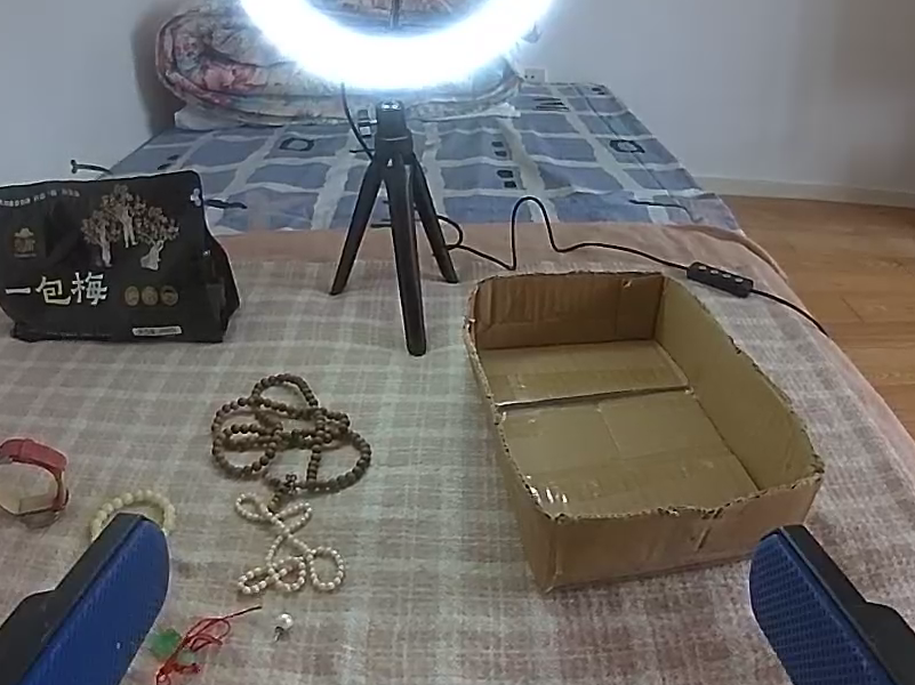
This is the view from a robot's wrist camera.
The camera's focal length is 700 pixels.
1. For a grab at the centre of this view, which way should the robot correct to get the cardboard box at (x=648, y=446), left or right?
right
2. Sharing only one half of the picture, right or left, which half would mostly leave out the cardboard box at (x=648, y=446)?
left
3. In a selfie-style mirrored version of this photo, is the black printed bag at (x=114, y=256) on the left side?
no
